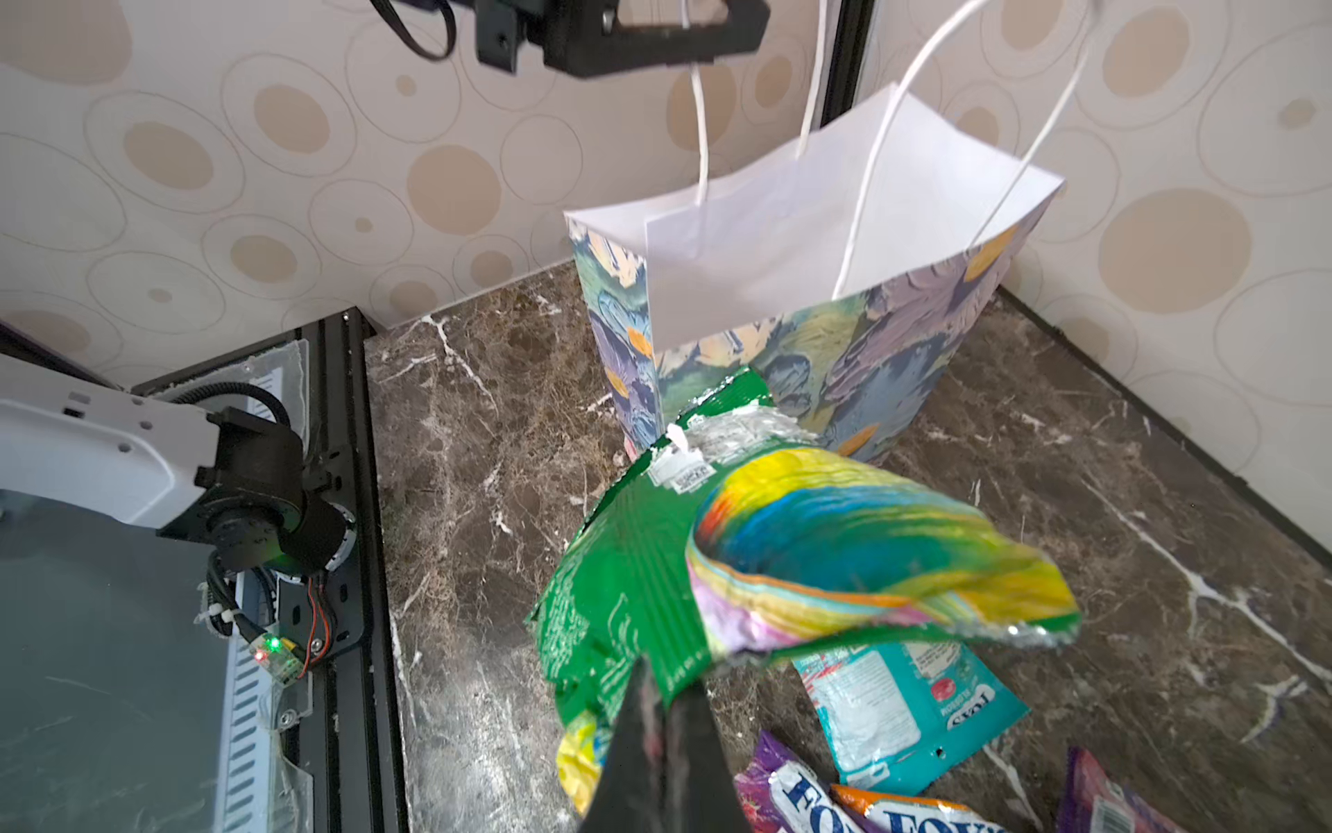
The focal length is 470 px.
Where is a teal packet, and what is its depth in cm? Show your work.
Pixel: (913, 704)
Endpoints: (827, 738), (990, 671)
Apparent span = √((990 − 827)² + (738 − 671)²) = 176 px
Real span ≈ 12.6 cm
Depth = focal length × real span / apparent span = 470 × 12.6 / 176 = 33.6 cm
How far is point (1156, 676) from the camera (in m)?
0.338
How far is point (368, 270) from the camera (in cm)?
58.8
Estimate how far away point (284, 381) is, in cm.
55.0
